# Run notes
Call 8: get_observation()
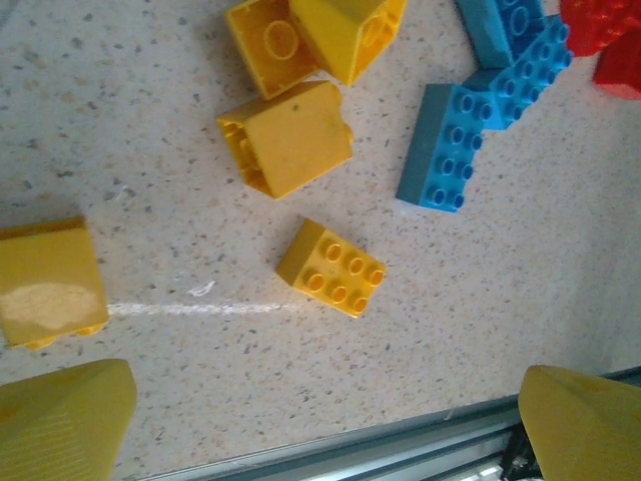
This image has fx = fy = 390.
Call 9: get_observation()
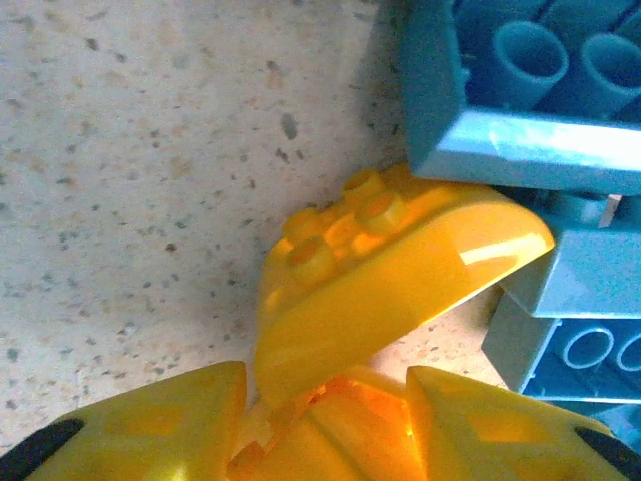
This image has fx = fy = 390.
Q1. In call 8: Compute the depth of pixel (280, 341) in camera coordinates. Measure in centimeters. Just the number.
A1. 20.9

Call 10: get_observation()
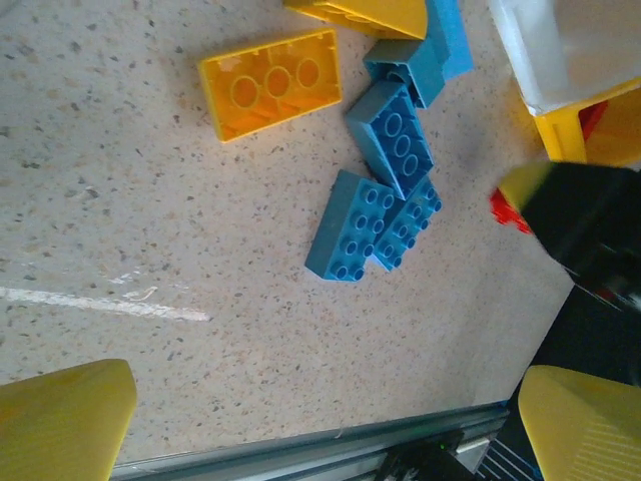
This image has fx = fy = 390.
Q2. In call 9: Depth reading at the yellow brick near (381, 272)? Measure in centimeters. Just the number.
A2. 6.7

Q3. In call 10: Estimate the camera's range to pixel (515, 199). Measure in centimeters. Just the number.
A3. 23.8

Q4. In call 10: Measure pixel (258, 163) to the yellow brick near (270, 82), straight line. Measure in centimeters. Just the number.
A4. 4.4

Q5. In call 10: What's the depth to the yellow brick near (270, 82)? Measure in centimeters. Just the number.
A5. 16.2

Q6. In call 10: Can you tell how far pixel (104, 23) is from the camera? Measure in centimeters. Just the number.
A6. 13.5

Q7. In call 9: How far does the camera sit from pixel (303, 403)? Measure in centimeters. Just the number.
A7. 8.9

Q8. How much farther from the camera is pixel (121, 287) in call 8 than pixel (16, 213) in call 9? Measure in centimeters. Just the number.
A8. 7.1

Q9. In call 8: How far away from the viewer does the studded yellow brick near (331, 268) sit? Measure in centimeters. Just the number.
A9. 18.7

